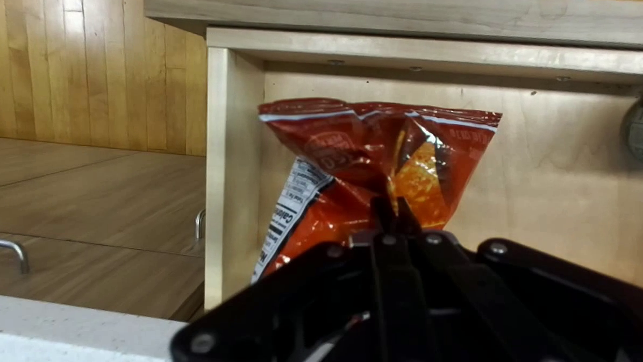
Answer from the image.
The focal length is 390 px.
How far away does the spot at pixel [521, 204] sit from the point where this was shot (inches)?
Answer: Approximately 12.9 inches.
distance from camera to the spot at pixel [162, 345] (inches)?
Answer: Approximately 9.0 inches.
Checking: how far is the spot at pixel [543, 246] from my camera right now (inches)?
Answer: Approximately 13.0 inches.
